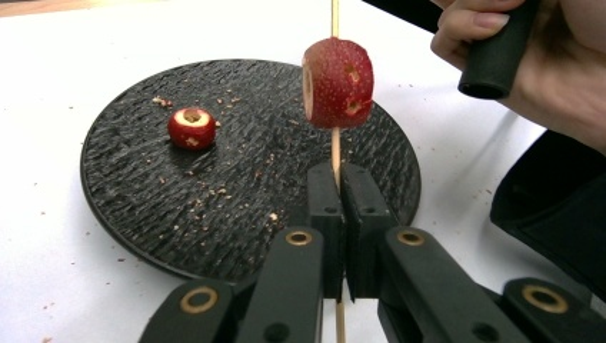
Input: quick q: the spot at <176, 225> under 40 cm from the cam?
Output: Yes
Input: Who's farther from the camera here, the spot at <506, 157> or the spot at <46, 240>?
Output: spot at <506, 157>
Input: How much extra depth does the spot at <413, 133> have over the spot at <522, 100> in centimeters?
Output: 12.9
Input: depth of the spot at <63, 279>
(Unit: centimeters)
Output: 14.4
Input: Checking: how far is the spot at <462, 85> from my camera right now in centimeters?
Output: 15.6
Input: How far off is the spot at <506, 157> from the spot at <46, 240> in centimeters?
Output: 33.7
